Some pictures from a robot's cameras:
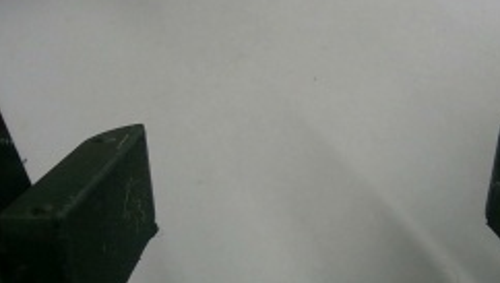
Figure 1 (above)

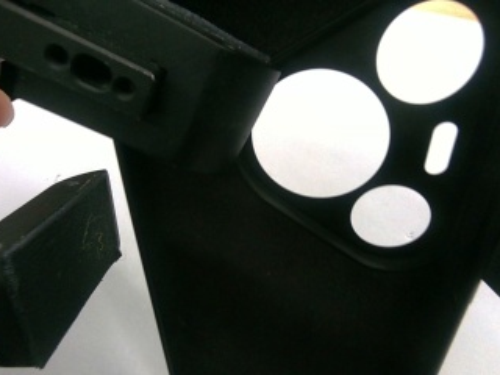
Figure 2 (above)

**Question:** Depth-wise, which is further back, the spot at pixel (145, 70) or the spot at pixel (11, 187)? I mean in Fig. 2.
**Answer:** The spot at pixel (11, 187)

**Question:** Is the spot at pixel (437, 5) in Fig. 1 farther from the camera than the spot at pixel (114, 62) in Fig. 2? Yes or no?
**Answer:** Yes

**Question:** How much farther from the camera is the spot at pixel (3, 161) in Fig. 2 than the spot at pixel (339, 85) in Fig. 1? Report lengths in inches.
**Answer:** 5.4 inches

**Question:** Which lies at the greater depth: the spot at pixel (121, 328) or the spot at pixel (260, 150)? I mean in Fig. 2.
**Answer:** The spot at pixel (260, 150)

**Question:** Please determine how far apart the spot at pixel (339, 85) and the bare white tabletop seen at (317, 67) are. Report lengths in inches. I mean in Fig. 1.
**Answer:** Approx. 0.6 inches

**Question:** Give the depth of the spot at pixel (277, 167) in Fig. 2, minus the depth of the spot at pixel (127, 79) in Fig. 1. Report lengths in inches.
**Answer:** 1.5 inches

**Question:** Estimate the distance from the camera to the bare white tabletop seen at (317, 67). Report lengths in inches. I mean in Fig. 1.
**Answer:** Approx. 7.3 inches

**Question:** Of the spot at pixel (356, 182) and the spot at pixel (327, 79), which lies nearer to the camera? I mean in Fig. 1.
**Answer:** The spot at pixel (356, 182)

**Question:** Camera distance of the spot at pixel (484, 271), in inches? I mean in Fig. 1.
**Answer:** Approx. 4.9 inches

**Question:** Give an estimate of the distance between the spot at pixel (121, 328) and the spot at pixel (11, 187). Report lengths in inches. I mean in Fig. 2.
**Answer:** Approx. 6.9 inches

